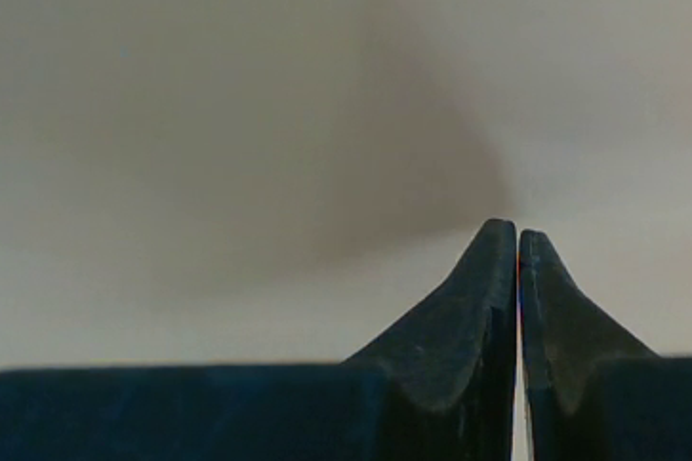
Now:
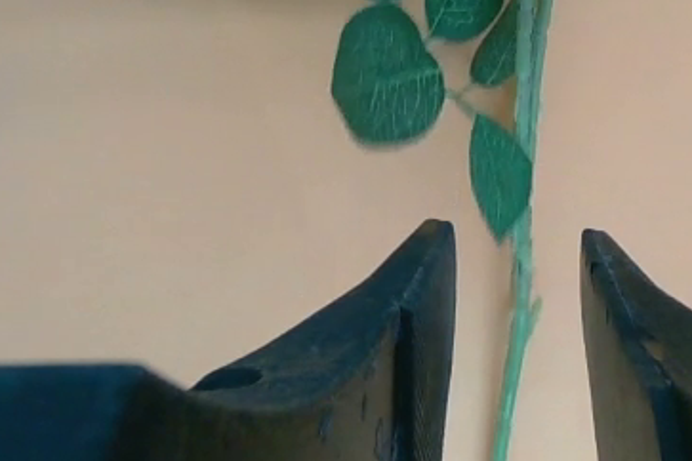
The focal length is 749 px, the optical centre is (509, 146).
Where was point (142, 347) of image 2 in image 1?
out of view
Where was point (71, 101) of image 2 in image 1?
out of view
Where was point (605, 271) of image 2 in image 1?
on the gripper
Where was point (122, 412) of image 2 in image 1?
on the gripper
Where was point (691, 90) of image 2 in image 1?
out of view
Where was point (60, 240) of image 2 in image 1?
out of view
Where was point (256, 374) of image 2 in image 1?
on the gripper
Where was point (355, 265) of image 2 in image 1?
out of view
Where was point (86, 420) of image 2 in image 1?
on the gripper
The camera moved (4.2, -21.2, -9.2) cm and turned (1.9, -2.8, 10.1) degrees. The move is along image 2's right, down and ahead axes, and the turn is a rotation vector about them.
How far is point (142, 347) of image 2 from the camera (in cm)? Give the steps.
Same point in image 1: out of view, so can't triangulate
Depth by eye: about 19.4 cm
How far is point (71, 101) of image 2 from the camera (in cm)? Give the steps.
Same point in image 1: out of view, so can't triangulate
Depth by eye: about 17.7 cm
